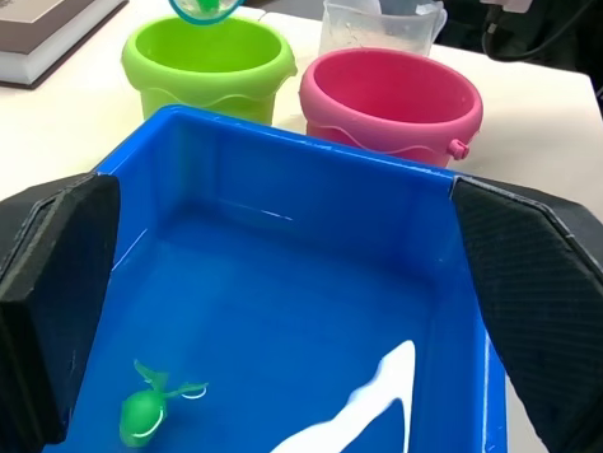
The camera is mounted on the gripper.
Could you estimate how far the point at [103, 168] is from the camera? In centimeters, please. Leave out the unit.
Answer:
23.0
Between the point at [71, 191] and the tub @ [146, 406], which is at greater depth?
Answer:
tub @ [146, 406]
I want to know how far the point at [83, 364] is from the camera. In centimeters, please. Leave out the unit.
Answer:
7.4
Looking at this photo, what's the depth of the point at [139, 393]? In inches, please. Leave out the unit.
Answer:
8.0
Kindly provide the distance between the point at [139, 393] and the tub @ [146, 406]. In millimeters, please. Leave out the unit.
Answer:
9
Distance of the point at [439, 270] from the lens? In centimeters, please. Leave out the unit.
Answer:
27.9
